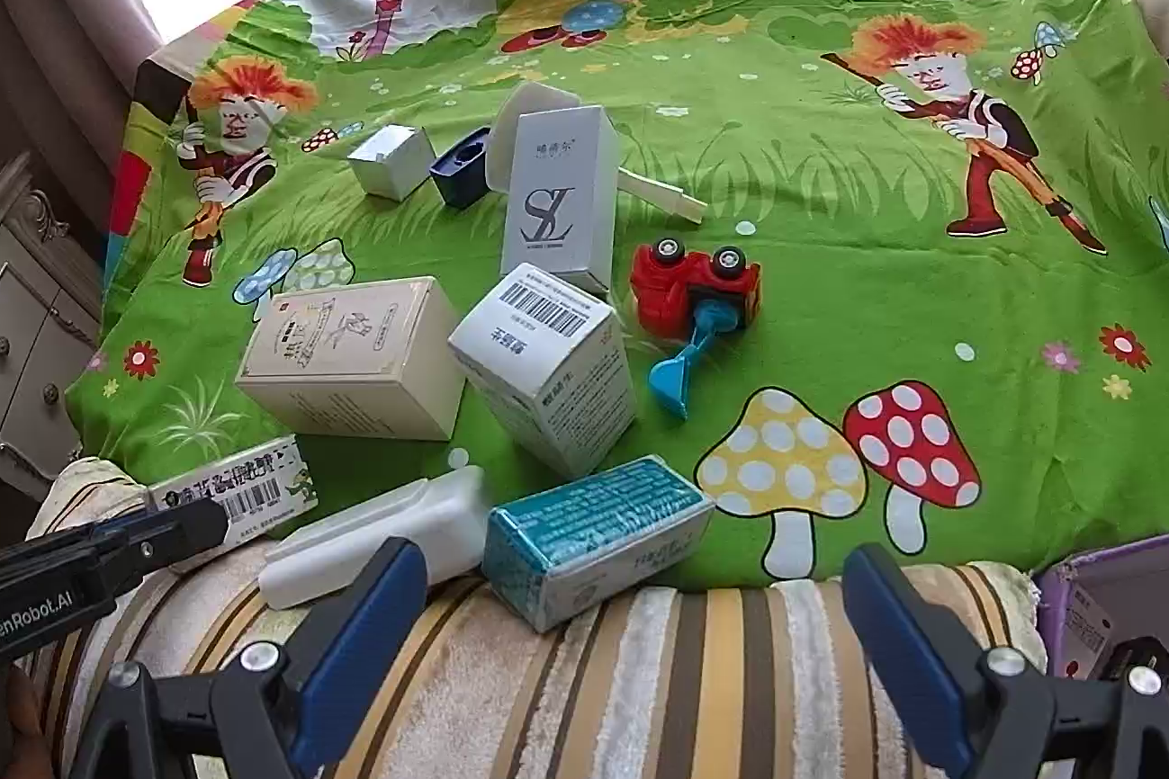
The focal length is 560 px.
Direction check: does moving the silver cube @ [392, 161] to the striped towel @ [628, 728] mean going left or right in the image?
Right

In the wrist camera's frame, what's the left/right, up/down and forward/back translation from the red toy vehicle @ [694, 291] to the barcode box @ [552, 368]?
4.7 cm left, 3.3 cm down, 6.6 cm back

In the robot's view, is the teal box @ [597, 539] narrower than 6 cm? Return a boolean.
True

